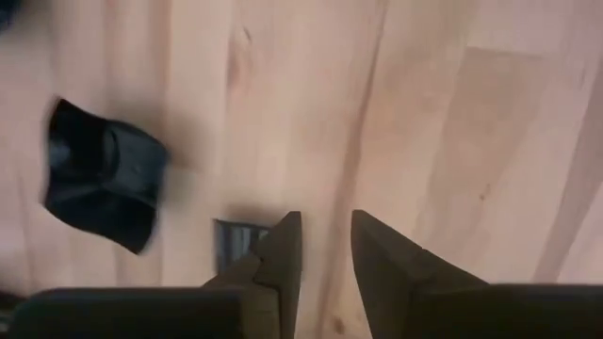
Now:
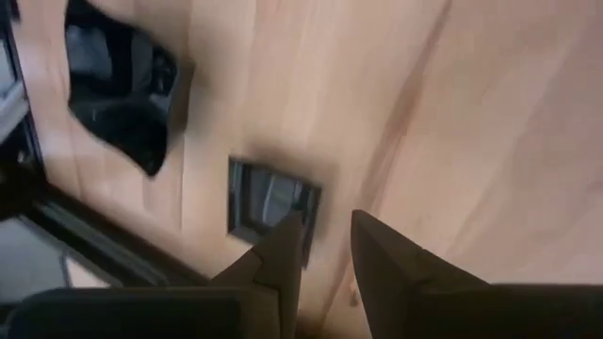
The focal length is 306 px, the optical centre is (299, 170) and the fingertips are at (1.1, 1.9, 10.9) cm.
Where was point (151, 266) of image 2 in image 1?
out of view
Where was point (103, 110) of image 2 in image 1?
[80, 198]
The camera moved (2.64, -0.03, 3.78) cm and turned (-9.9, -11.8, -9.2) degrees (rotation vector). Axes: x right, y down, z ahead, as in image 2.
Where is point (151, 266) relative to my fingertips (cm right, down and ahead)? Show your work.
In image 1: out of view, so can't triangulate
Depth: about 27.3 cm
Right of the camera: about -13.4 cm
Down from the camera: about 8.6 cm
From the fingertips = (right, down, depth) - fingertips = (-13.4, 8.6, 27.3) - (1.1, 1.9, 10.9) = (-14.5, 6.7, 16.4) cm
If I closed now, would that point be between the fingertips? no
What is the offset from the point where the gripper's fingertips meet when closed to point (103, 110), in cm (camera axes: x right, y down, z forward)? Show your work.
In image 1: (80, 198)
Lens distortion: small
Without the rotation = (80, 198) rotated by (9.9, 11.8, 9.2) degrees = (165, 118)
Shift in x = 165 - 103 = 62 px
Pixels from centre = 165 - 299 = -134 px
Depth = (focal length * move right - pixels from centre * move ahead) / shift = (306 * 2.64 - (-134) * 3.78) / 62 = (807.84 - (-506.52)) / 62 = 1314.36 / 62 = 21.2 cm
Right of the camera: about -13.8 cm
Down from the camera: about -4.2 cm
From the fingertips = (right, down, depth) - fingertips = (-13.8, -4.2, 21.2) - (1.1, 1.9, 10.9) = (-14.9, -6.1, 10.3) cm
If I closed now, would that point be between the fingertips? no
